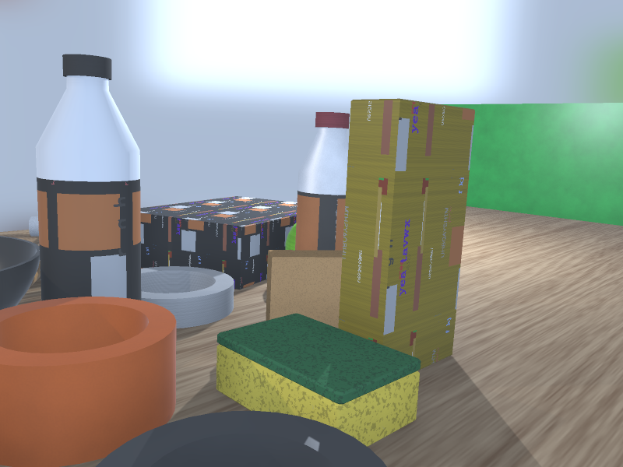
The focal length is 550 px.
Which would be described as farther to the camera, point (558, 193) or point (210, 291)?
point (558, 193)

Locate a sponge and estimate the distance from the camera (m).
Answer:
[319, 376], 0.267 m

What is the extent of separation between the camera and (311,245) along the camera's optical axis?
48.2cm

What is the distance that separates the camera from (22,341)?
0.305 metres

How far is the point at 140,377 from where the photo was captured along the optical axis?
0.262 meters

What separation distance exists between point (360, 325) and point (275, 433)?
120mm

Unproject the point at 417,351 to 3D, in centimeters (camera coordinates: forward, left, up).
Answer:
(36.1, -6.9, -7.8)

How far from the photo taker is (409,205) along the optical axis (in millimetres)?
329

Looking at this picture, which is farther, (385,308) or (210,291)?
(210,291)

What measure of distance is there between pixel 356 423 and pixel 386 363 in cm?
3.9

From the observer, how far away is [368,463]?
0.218 metres

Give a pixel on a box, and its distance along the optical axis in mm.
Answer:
(217, 235), 544 mm

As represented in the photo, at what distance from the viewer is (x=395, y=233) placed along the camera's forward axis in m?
0.323

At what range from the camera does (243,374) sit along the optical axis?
302 mm

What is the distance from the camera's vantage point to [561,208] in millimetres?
1229

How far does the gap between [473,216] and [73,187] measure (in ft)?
3.211

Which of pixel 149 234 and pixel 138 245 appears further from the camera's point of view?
pixel 149 234

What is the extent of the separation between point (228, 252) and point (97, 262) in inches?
7.59

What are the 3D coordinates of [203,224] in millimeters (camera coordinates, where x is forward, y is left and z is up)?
(550, 108, 9)

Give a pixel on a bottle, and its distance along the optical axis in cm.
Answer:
(89, 191), 34.6 cm
